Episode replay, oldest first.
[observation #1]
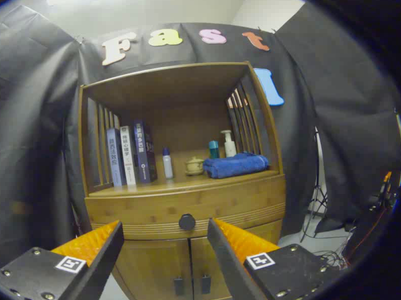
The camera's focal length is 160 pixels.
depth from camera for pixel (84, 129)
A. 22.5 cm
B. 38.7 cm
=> B
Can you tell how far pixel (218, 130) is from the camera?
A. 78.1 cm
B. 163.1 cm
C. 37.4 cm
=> A
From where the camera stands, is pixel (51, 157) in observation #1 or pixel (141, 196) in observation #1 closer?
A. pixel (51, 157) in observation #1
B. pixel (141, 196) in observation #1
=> B
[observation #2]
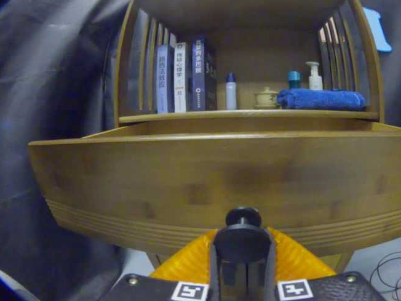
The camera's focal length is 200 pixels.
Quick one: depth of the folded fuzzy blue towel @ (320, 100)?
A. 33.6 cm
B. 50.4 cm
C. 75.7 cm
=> A
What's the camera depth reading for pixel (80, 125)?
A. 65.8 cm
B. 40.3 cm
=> A
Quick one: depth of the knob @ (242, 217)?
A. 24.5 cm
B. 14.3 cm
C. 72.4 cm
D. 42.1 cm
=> B
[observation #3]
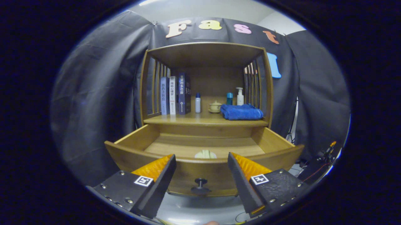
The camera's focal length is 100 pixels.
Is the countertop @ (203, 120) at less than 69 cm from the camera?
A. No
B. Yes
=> B
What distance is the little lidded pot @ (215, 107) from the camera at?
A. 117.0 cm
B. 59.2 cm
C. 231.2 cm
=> B
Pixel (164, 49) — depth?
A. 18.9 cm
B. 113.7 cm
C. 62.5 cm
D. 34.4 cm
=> D
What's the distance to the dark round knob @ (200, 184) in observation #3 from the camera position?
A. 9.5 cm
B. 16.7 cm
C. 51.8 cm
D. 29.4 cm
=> B
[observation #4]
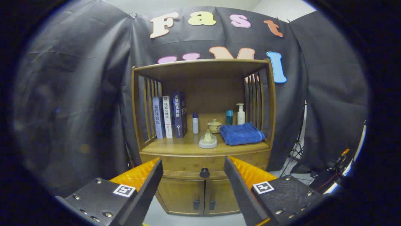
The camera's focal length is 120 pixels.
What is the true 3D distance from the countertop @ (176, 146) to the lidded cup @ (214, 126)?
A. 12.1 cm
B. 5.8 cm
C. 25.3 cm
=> C
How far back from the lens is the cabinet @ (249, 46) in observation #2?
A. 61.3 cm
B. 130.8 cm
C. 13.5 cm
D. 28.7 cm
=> A
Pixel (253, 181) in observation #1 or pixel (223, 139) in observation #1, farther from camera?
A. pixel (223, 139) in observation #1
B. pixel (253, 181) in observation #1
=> A
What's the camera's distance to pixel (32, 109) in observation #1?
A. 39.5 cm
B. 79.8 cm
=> A
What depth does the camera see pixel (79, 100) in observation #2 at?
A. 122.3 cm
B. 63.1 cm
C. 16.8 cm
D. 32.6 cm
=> B
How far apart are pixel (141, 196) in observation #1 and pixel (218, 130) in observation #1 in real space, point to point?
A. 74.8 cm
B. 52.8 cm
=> B
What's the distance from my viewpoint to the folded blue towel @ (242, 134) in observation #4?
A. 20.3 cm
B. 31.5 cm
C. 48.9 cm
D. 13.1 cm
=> C
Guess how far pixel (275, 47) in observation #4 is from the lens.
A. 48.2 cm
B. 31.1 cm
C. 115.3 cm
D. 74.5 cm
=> D
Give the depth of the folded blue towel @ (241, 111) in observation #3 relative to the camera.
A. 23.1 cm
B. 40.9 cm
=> B
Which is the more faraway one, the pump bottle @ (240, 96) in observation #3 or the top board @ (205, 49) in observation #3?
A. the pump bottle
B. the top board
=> A
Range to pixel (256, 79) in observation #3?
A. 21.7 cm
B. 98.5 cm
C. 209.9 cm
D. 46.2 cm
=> D
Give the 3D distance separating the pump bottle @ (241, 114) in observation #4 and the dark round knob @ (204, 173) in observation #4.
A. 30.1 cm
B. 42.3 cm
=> B
